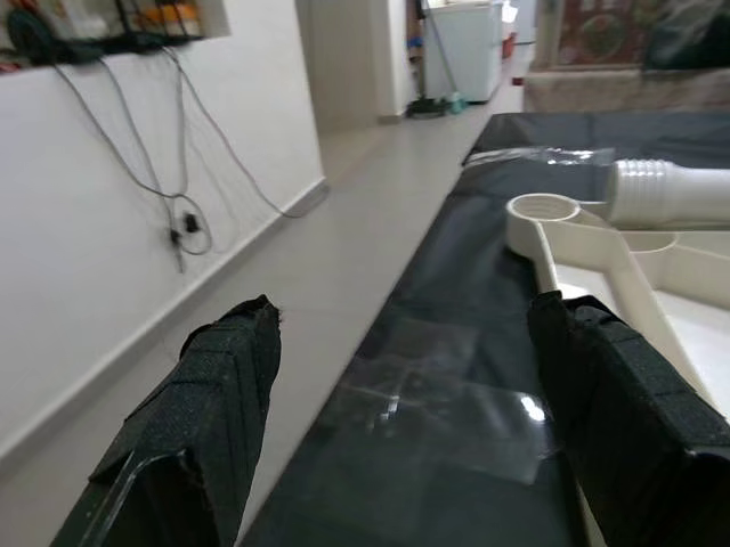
- What's the range from the camera to the empty corner socket at (546, 209)? Reply in plain English.
- Close to 0.350 metres.
- What's the range from the camera to the surface at (565, 38)? Reply in plain English.
- Close to 0.970 metres.
- What's the range from the camera to the surface at (338, 431)? Reply in plain English.
- Close to 0.232 metres.
- What's the range from the camera to the surface at (405, 439)? Reply in plain English.
- Close to 0.224 metres.
- What's the range from the camera to the surface at (641, 419)? Reply in plain English.
- Close to 0.065 metres.
- What's the range from the camera to the surface at (511, 494)? Reply in plain English.
- Close to 0.196 metres.
- Which one is less deep in the scene, the surface at (546, 57) or the surface at (605, 153)? Reply in plain English.
- That's the surface at (605, 153).
- Quick check: how far is the surface at (565, 38) from the empty corner socket at (546, 209)? Reply in plain English.
- Roughly 0.811 metres.
